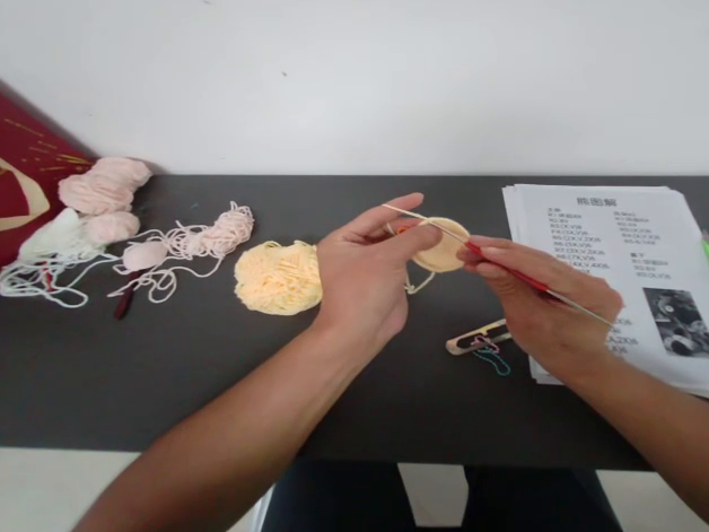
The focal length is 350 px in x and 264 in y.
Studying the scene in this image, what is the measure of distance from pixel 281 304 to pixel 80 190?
323 millimetres

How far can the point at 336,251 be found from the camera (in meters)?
0.258

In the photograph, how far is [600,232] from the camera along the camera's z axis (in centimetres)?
38.3

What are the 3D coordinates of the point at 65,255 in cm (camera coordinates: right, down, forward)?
(-34.2, -2.3, 46.7)

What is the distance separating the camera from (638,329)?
12.93 inches

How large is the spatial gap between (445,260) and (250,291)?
197 millimetres

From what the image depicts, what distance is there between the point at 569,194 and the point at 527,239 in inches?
4.68

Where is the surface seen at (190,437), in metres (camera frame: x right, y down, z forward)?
(-0.104, 0.143, 0.276)

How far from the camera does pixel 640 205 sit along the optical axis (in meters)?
0.394

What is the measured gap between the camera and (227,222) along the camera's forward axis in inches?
17.00

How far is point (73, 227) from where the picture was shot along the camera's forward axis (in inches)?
19.02

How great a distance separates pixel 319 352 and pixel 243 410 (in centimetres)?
6.8

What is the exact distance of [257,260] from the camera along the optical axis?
377 mm

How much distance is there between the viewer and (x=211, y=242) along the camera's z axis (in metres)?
0.428

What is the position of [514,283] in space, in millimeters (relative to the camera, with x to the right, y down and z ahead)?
(107, 15, 228)

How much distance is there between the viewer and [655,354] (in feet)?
1.032
